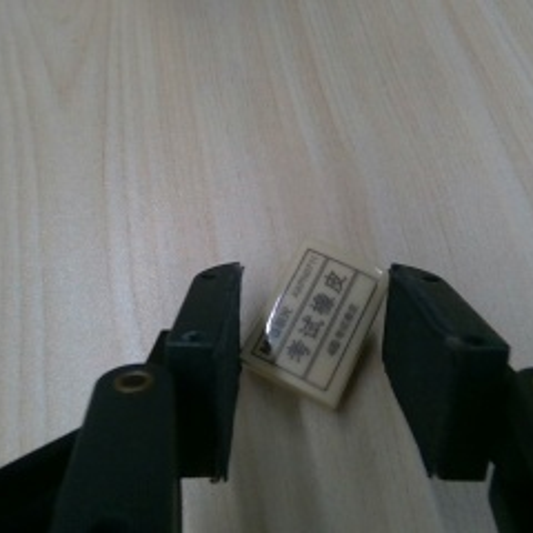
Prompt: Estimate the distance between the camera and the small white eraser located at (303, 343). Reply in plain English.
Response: Depth: 0.102 m.

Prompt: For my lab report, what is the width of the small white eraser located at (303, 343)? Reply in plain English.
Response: My estimate is 0.020 m.

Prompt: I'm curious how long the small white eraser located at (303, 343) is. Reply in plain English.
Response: 0.031 m.

